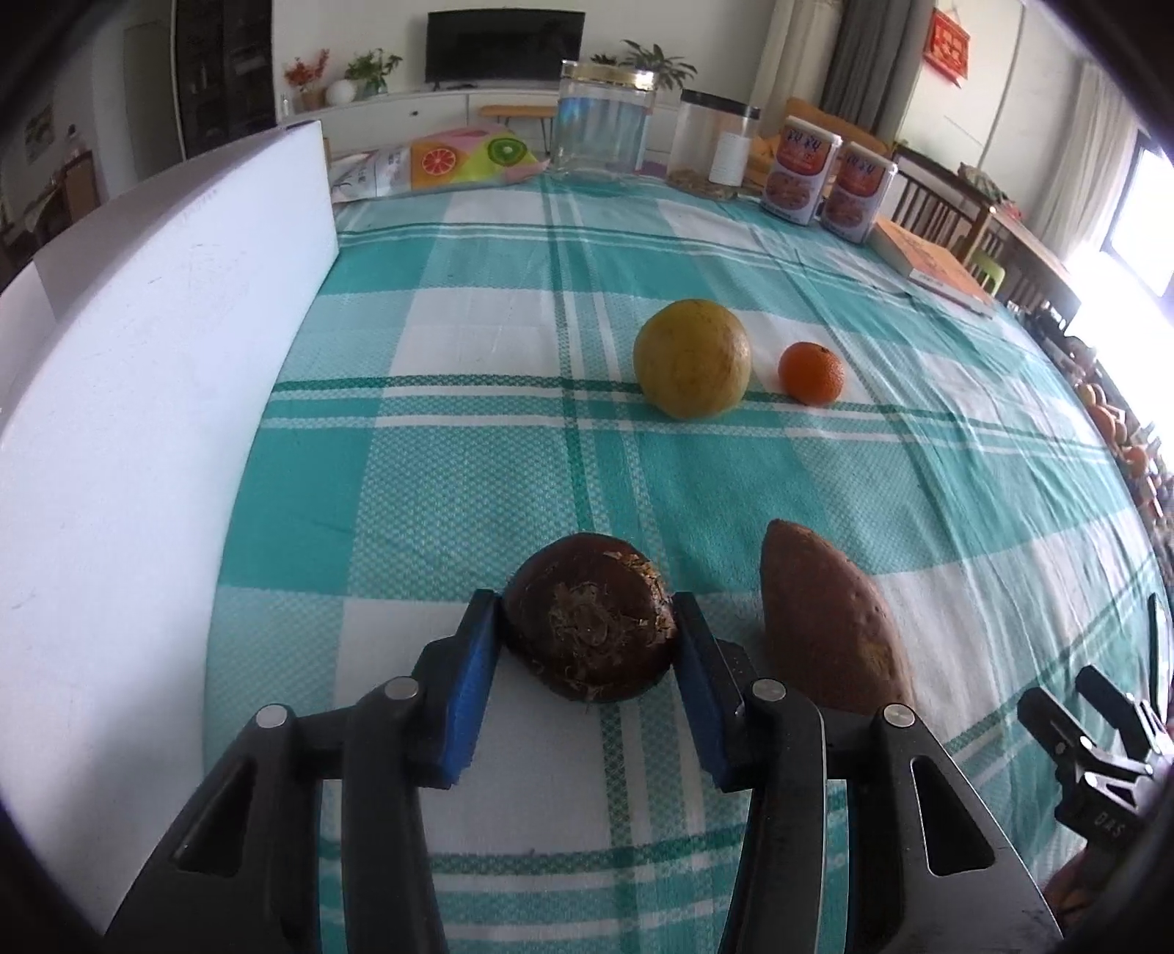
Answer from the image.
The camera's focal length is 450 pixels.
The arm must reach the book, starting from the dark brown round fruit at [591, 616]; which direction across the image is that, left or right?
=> right
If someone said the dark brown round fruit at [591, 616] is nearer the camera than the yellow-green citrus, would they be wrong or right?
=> right
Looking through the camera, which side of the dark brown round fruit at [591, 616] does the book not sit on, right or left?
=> left
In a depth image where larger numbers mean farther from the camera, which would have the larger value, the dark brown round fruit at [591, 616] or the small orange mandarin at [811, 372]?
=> the small orange mandarin
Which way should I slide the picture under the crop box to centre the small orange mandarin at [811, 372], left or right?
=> left
